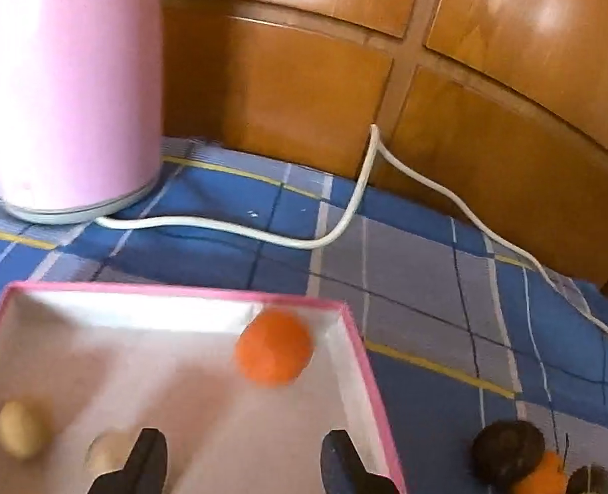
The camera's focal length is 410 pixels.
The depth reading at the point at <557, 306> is thirty-four centimetres.
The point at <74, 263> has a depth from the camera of twenty-three centimetres.
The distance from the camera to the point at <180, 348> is twenty centimetres.
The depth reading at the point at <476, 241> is thirty-nine centimetres.
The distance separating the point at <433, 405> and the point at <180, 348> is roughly fifteen centimetres.
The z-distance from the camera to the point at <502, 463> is eighteen centimetres.
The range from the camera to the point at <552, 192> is forty-one centimetres.
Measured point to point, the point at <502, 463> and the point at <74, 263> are twenty-nine centimetres apart.
